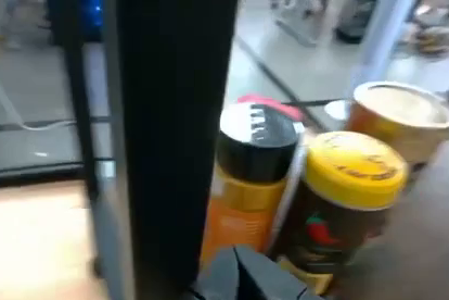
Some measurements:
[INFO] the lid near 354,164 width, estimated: 1.8 in
